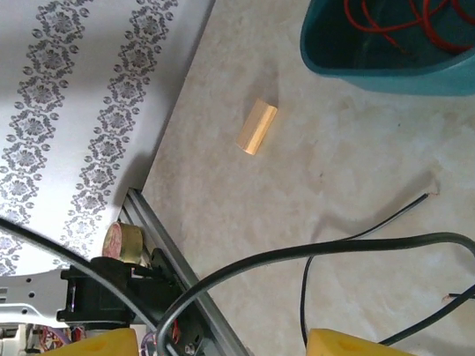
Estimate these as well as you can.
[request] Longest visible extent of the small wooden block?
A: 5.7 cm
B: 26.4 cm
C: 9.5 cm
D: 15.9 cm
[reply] A
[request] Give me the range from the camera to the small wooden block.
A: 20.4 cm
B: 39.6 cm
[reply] B
